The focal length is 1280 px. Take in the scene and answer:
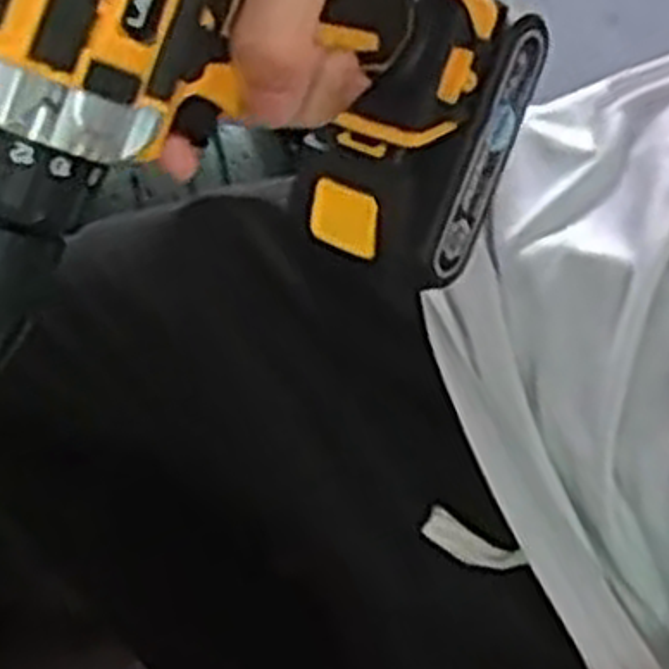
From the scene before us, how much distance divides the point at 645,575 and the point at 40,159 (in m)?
0.27

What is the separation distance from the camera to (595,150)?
0.53 meters

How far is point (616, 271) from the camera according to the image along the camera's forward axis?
47.7 centimetres

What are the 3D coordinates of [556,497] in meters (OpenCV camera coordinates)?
(0.086, 0.063, 0.498)

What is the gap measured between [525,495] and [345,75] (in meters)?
0.19

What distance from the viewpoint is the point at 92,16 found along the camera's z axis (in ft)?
1.06

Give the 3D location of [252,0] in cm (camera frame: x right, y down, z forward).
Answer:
(-2.3, -9.5, 36.3)

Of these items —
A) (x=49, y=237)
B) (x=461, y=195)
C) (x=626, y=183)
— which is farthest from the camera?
(x=626, y=183)

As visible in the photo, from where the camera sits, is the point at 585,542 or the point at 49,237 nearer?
the point at 49,237

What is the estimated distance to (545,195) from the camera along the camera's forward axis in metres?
0.52

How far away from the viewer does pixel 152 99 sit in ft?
1.14

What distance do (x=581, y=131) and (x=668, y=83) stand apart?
0.04m

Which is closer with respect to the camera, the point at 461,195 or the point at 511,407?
the point at 461,195

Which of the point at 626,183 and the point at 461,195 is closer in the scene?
the point at 461,195

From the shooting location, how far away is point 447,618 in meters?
0.60

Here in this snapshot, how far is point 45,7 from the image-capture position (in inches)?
12.64

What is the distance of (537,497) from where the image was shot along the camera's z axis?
0.50m

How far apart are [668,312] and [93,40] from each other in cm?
23.4

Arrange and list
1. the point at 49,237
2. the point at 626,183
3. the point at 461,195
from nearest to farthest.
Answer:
1. the point at 49,237
2. the point at 461,195
3. the point at 626,183

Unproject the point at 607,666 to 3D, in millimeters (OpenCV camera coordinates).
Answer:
(102, 124, 478)

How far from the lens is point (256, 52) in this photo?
36.8 centimetres

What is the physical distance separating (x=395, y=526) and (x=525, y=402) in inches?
5.56
